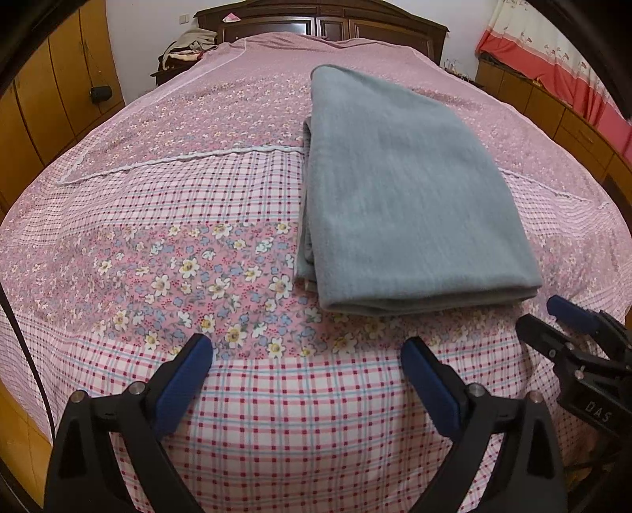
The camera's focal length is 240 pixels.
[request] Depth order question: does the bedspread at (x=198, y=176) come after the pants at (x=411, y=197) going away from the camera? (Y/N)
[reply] Y
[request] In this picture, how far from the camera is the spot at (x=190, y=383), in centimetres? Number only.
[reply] 8.6
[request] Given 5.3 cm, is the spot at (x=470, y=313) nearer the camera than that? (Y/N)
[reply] N
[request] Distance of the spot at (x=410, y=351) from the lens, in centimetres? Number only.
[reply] 10.3
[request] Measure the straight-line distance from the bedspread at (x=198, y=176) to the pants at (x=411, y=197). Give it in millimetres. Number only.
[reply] 160
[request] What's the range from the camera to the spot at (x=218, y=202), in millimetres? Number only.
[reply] 156
